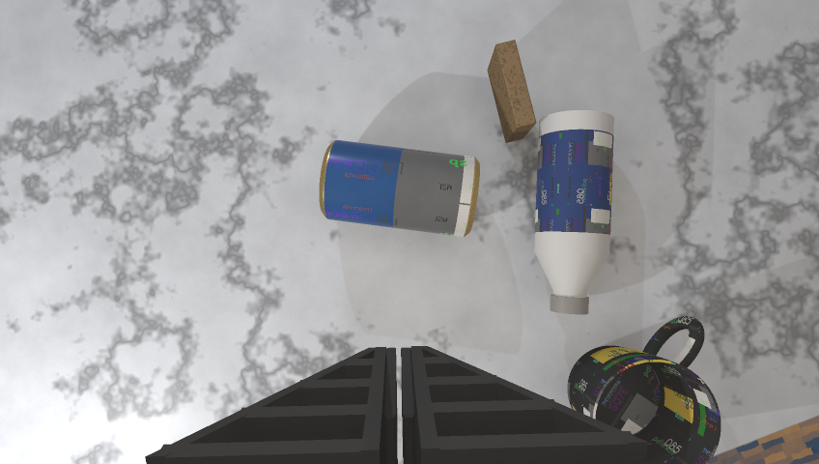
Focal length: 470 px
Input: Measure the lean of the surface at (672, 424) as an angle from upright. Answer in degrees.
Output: 5
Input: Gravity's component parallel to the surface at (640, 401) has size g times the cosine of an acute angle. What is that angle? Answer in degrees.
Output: 90
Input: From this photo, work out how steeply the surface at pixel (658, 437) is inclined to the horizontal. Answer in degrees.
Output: 85
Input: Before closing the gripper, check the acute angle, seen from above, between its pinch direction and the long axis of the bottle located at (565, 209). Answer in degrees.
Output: 86
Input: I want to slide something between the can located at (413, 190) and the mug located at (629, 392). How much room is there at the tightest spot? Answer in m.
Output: 0.14
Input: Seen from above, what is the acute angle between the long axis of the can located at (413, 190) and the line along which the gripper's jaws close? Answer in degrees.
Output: 9
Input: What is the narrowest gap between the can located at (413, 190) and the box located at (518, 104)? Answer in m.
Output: 0.04
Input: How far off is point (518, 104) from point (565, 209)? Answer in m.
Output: 0.09
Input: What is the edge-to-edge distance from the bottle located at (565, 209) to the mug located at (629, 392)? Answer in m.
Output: 0.03
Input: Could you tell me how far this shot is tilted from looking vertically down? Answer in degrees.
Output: 3
